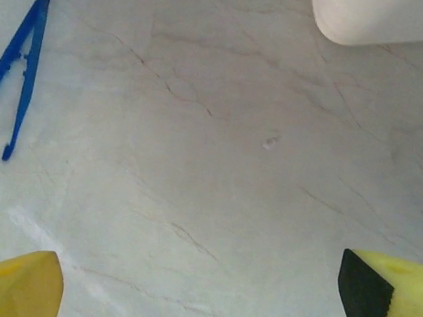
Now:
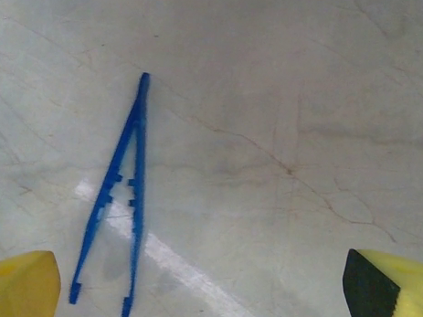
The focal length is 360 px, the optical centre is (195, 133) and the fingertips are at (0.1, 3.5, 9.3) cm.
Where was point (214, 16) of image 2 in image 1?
out of view
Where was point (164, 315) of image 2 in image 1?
[37, 164]
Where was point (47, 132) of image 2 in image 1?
out of view
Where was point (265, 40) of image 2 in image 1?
out of view
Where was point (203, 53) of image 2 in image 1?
out of view
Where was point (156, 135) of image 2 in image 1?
[51, 29]
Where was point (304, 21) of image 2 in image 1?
out of view
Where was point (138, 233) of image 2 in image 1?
[27, 97]
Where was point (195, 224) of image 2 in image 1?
[70, 95]
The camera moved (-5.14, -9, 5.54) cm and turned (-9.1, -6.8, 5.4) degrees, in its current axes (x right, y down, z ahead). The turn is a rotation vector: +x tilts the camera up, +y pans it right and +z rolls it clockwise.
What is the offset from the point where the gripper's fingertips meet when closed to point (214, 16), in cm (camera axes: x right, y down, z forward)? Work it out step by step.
In image 1: out of view, so can't triangulate
Depth by eye ≈ 15.1 cm
Right of the camera = (x - centre x) · depth / focal length = (214 - 195) · 15.1 / 360 = 0.8 cm
Down from the camera = (y - centre y) · depth / focal length = (16 - 133) · 15.1 / 360 = -4.9 cm
From the fingertips = (right, down, depth) - fingertips = (0.8, -4.9, 15.1) - (0.1, 3.5, 9.3) = (0.7, -8.4, 5.8) cm
Between the fingers? no
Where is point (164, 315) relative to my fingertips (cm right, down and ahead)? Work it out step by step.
In image 1: (37, 164)
Lens distortion: small
Without the rotation = (37, 164) rotated by (9.1, 6.8, -5.4) degrees = (87, 119)
Shift in y = 119 - 315 = -196 px
Pixels from centre = 119 - 133 = -14 px
Depth = (focal length · move down - pixels from centre · move ahead) / shift = (360 · (-9) - (-14) · 5.54) / (-196) = (-3240 - (-77.56)) / (-196) = -3162.44 / (-196) = 16.1 cm
Right of the camera = (x - centre x) · depth / focal length = (164 - 195) · 16.1 / 360 = -1.4 cm
Down from the camera = (y - centre y) · depth / focal length = (315 - 133) · 16.1 / 360 = 8.1 cm
From the fingertips = (right, down, depth) - fingertips = (-1.4, 8.1, 16.1) - (0.1, 3.5, 9.3) = (-1.5, 4.6, 6.8) cm
Between the fingers? no
